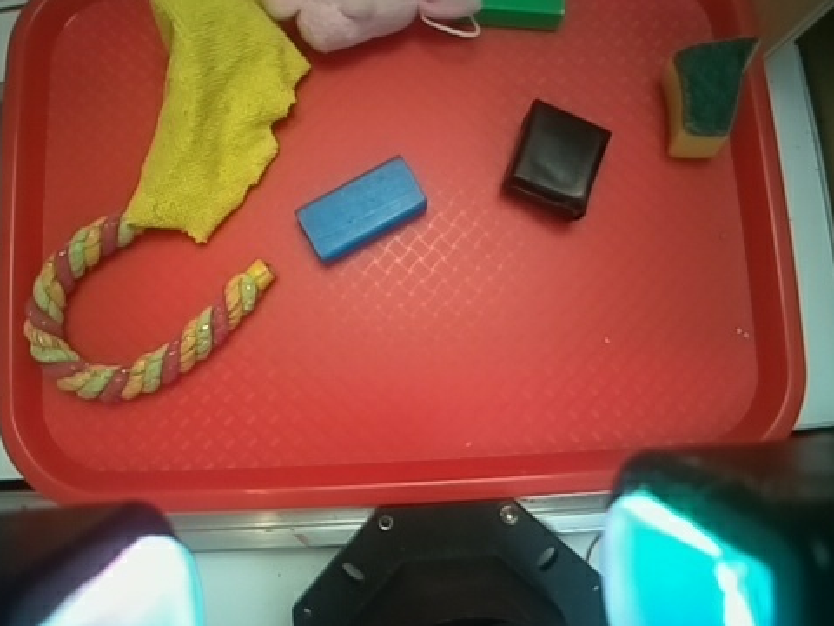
The blue block measures 0.03m across.
The true length of the blue block, not its pixel size, is 0.06m.
Seen from the camera, the blue block lies at a depth of 0.29m.
